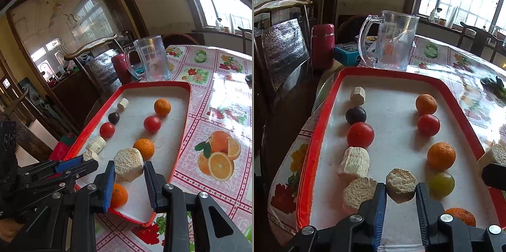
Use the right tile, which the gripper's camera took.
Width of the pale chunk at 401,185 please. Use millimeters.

22

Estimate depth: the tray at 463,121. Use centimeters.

23.8

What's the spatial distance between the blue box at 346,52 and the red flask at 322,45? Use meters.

0.085

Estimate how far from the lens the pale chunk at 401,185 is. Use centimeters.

11.4

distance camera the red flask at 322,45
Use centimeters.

33.0

